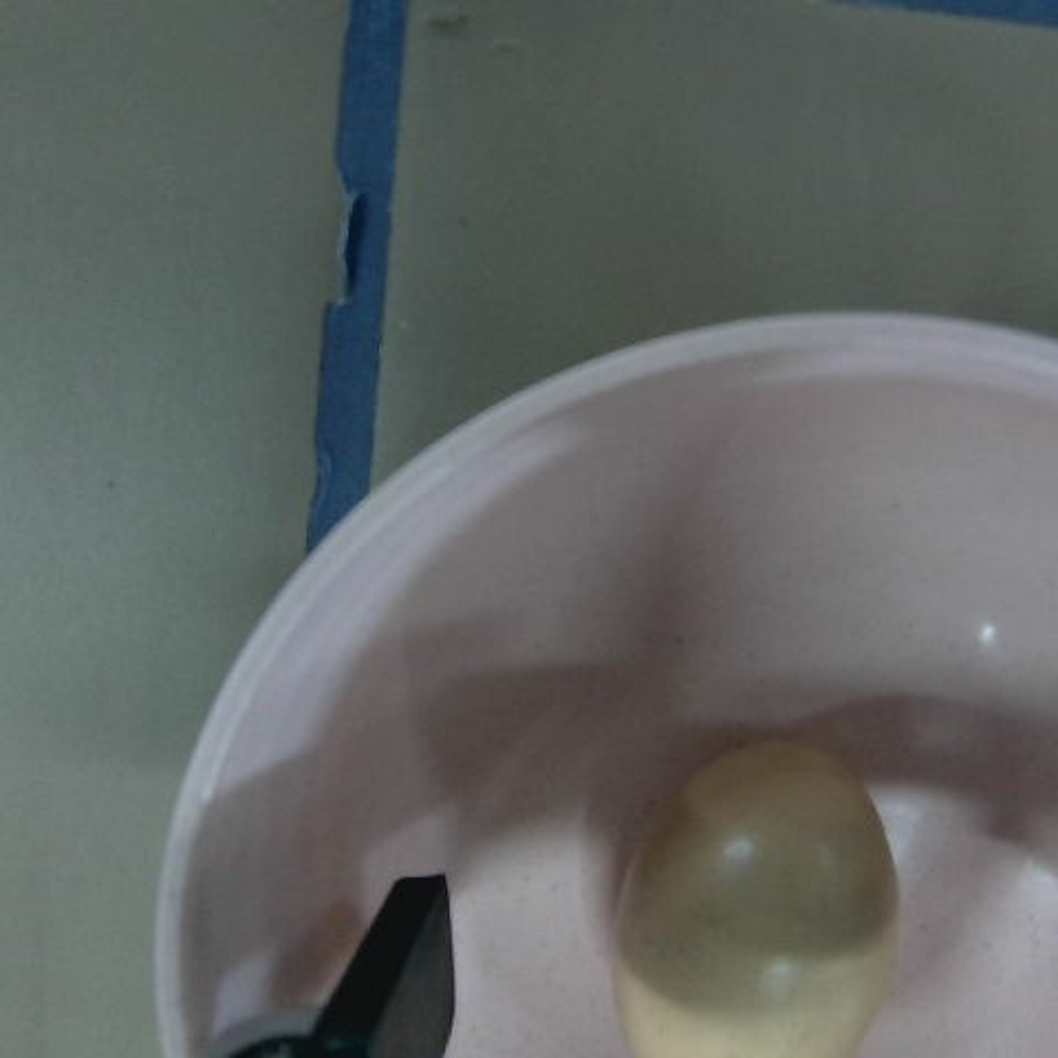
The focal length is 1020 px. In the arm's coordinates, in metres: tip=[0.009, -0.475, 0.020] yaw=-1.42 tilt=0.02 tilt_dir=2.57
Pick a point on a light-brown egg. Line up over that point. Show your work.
Light-brown egg: pixel (759, 891)
Where the gripper would land: (755, 898)
Offset right in the picture ≈ 0.000 m
Offset up in the picture ≈ 0.007 m
Picture right, in the arm's axes = (cos(yaw), sin(yaw)) = (cos(-1.42), sin(-1.42)) = (0.150, -0.989)
Picture up, in the arm's axes = (-sin(yaw), cos(yaw)) = (0.989, 0.150)
Move = offset right × picture right + offset up × picture up = 0.000 × (0.150, -0.989) + 0.007 × (0.989, 0.150) = (0.007, 0.001) m
Target = tip + move = (0.009, -0.475) + (0.007, 0.001) = (0.016, -0.474) m
Distance to move = √(0.007² + 0.001²) = 0.007 m
Already lined up (within 0.02 m)? 0.007 < 0.02, so yes
